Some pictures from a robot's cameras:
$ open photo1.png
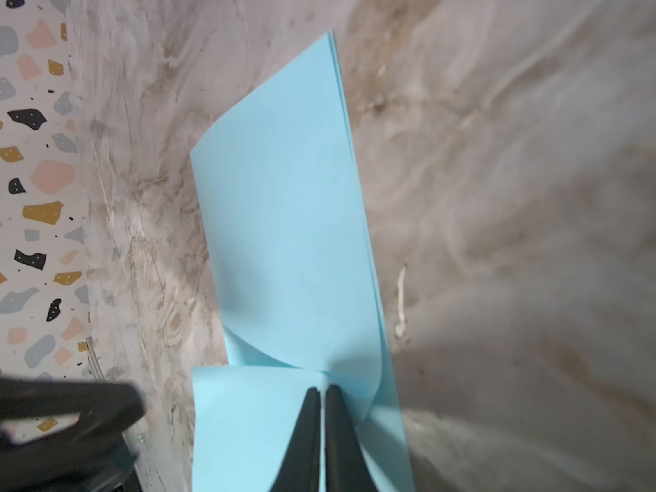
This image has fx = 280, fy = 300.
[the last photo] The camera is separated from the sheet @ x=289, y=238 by 11 cm.
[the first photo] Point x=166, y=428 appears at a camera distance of 24 cm.
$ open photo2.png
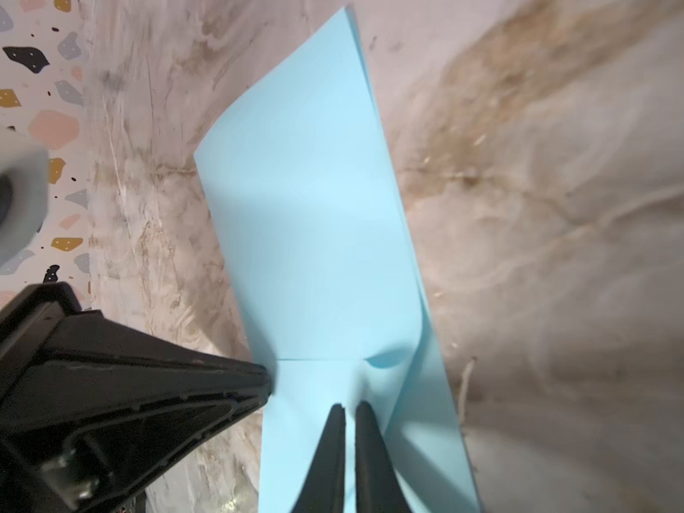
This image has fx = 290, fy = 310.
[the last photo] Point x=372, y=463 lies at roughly 7 cm from the camera.
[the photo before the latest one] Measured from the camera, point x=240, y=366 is 14 cm away.
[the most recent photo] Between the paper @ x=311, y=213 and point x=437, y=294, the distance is 5 cm.
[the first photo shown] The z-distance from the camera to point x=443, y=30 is 6 cm.
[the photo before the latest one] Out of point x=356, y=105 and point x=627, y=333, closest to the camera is point x=627, y=333.
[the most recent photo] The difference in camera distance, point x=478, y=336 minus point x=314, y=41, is -3 cm.
